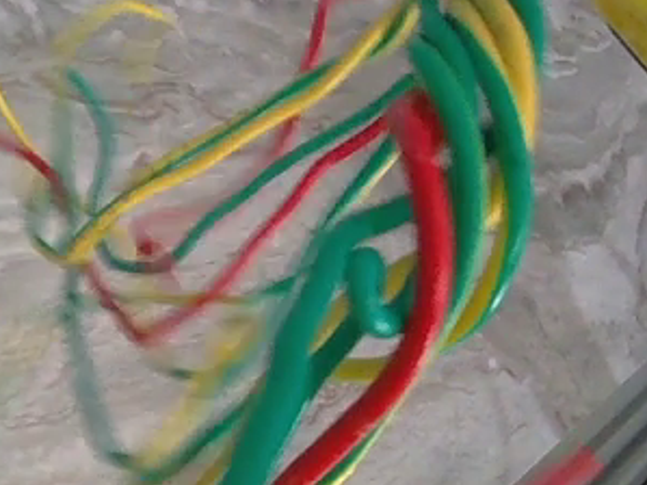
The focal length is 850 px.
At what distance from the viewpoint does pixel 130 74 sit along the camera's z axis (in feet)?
1.07

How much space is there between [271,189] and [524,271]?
167mm

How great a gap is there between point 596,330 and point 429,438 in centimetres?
15.4

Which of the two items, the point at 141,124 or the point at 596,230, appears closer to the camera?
the point at 141,124

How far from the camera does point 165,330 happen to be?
12.06 inches

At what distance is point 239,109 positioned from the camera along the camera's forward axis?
0.36 metres

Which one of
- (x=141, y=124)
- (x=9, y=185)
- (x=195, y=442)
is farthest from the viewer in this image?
(x=141, y=124)

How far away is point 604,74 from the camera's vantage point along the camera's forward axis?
57.4cm

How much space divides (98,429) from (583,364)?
29.1 cm

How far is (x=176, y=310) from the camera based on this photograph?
1.022ft

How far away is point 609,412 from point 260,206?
0.811ft

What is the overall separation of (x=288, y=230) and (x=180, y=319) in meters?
0.07

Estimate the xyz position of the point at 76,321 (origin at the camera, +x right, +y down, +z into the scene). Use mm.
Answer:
(-85, 27, 283)

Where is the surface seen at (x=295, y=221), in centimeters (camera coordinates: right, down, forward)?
(-1.3, -0.9, 36.3)

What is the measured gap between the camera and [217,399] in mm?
313

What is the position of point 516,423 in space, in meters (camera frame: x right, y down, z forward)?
(0.092, 0.088, 0.425)

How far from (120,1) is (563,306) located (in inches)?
11.23

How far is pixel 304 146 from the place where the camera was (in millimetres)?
369

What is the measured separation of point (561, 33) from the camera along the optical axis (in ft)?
1.81

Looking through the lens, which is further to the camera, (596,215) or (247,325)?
(596,215)

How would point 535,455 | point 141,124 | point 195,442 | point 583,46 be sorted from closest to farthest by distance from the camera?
point 195,442, point 141,124, point 535,455, point 583,46

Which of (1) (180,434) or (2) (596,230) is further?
(2) (596,230)

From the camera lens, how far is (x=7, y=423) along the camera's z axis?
0.846 ft
